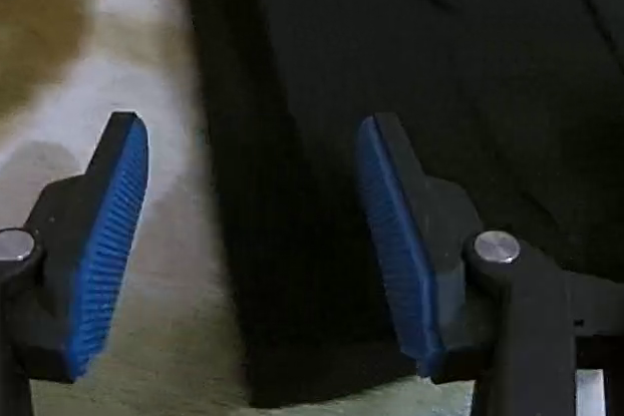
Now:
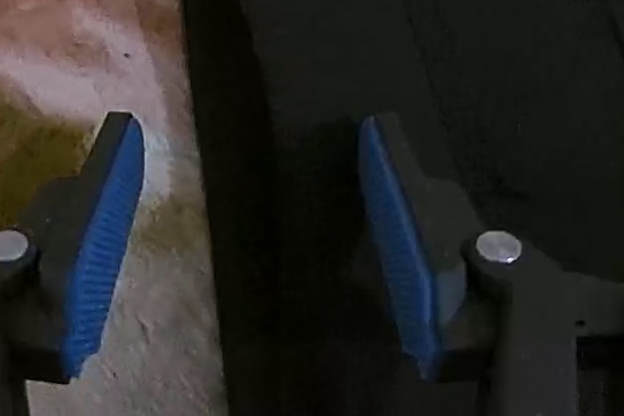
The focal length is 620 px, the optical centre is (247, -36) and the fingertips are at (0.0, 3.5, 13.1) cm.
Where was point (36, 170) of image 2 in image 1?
[49, 5]
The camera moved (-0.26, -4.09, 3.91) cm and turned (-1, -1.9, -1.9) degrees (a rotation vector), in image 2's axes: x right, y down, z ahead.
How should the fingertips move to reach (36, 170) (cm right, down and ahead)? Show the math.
In image 1: (49, 5)
Lens distortion: too large to triangulate
Depth by eye ≈ 13.2 cm
Right of the camera ≈ -4.9 cm
Down from the camera ≈ 4.8 cm
From the fingertips = (right, down, depth) - fingertips = (-4.9, 4.8, 13.2) - (0.0, 3.5, 13.1) = (-4.9, 1.3, 0.1) cm
Between the fingers? maybe
